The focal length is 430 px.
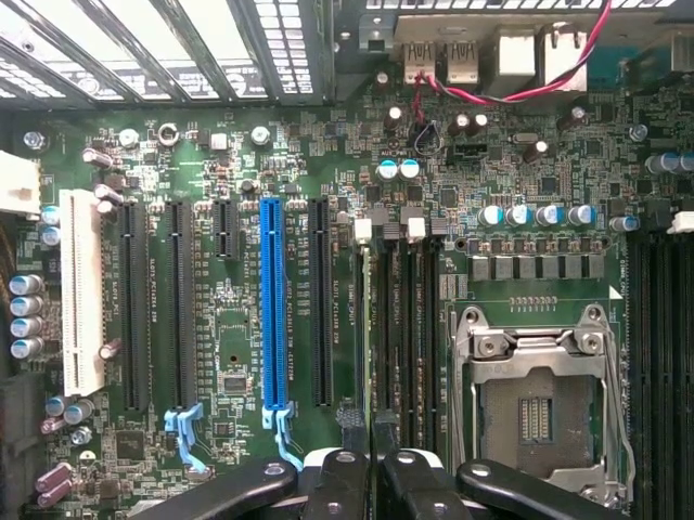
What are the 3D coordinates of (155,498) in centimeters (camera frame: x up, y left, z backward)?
(-10.6, 8.6, -19.1)

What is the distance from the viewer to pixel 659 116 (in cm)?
19.4

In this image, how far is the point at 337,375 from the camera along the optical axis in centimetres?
19.2

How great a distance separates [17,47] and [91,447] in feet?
0.53

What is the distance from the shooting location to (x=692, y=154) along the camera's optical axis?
0.19 meters

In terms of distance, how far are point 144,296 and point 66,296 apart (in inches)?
1.17

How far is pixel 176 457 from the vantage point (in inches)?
7.52

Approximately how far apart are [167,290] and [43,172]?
76 mm

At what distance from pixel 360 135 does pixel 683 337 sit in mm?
173

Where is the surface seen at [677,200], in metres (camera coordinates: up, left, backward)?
(0.029, -0.151, -0.193)

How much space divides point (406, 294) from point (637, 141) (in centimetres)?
12.7

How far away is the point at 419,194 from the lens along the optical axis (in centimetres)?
19.1

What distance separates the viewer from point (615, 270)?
0.19 meters

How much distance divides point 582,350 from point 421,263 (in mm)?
81

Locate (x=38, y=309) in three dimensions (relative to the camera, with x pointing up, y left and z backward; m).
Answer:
(-0.020, 0.136, -0.187)

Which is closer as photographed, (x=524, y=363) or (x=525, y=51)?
(x=525, y=51)

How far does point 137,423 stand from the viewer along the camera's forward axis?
0.19 m

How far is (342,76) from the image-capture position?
0.628 ft

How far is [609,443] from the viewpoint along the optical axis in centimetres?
19.1

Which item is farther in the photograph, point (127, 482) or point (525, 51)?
point (127, 482)
